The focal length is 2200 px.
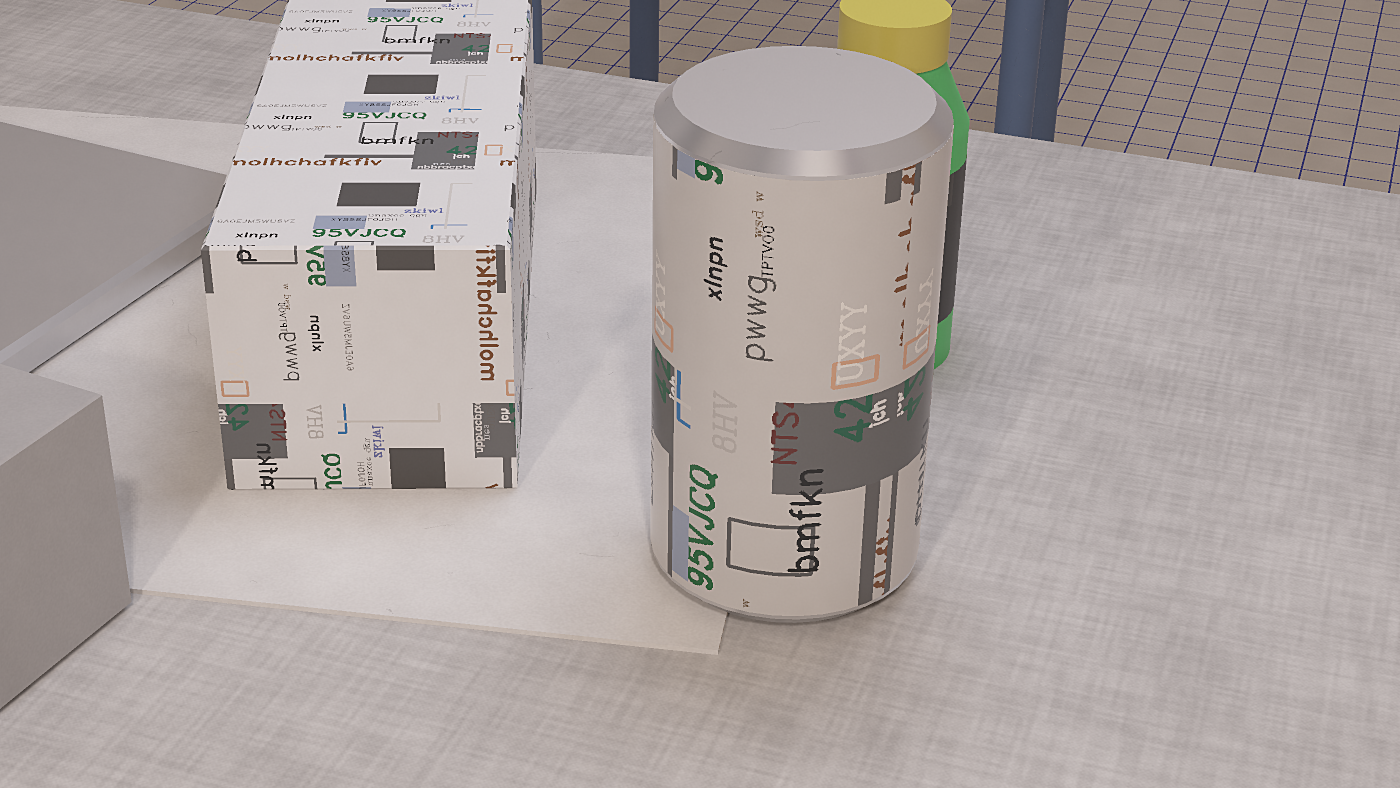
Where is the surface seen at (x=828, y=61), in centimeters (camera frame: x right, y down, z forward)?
(2.9, -7.6, 49.9)

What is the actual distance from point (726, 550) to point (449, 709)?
7.3cm

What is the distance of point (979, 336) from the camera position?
0.64m

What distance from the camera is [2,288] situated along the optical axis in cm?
63.0

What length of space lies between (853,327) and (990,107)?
205.5 centimetres

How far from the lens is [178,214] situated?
26.48 inches

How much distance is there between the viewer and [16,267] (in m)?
0.64

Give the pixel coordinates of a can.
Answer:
[794, 326]

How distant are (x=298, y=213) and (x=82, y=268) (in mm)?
127

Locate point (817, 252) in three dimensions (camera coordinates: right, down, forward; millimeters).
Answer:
(25, -30, 464)

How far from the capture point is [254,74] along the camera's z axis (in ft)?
2.63

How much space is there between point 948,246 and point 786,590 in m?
0.14

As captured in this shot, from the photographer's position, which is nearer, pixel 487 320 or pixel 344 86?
pixel 487 320

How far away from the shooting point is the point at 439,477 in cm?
56.3

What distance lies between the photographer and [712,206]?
466mm

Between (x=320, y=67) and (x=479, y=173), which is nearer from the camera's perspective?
(x=479, y=173)

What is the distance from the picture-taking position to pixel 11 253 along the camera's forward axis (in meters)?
0.65

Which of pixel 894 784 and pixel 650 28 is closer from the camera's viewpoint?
pixel 894 784
